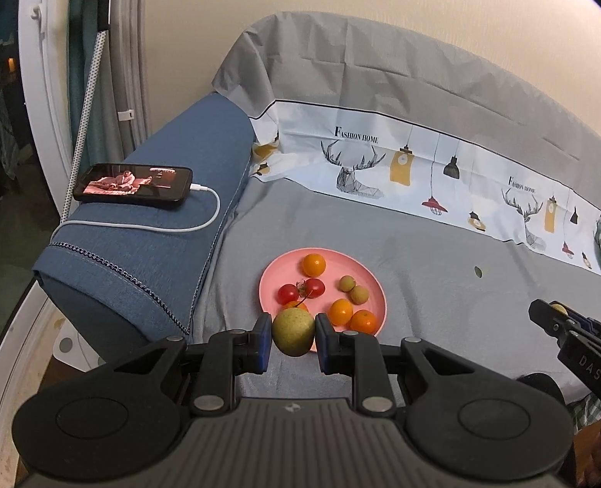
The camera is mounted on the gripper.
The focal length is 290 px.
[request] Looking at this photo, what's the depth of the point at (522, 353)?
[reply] About 40.2 cm
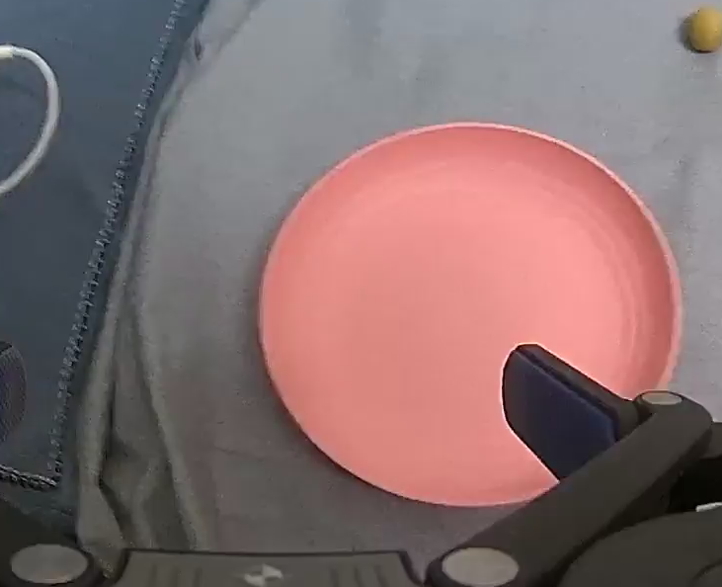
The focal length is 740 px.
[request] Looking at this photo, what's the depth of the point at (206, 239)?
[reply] About 37.8 cm
